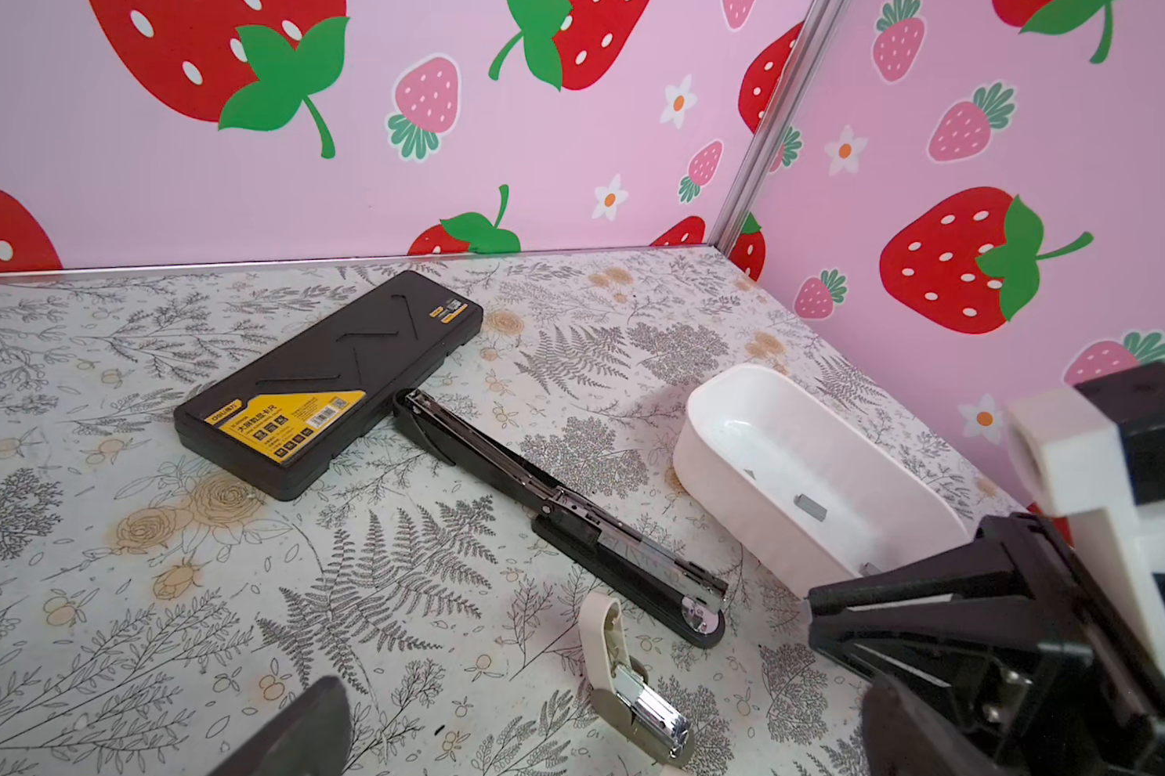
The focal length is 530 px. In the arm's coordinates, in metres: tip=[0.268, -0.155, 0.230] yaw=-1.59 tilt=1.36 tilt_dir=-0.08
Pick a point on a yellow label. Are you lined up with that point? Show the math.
Yellow label: pixel (279, 424)
Spot straight below the gripper: below the image
Offset right in the image ≈ -0.171 m
Offset up in the image ≈ 0.226 m
Image right, in the arm's axes = (cos(yaw), sin(yaw)) = (cos(-1.59), sin(-1.59)) = (-0.019, -1.000)
Image up, in the arm's axes = (-sin(yaw), cos(yaw)) = (1.000, -0.019)
Move = offset right · image right + offset up · image up = -0.171 · (-0.019, -1.000) + 0.226 · (1.000, -0.019) = (0.229, 0.167) m
New position = tip + move = (0.268, -0.155) + (0.229, 0.167) = (0.497, 0.012) m
Distance to move = √(0.229² + 0.167²) = 0.283 m
Lined up (within 0.02 m)? 0.283 ≥ 0.02, so no
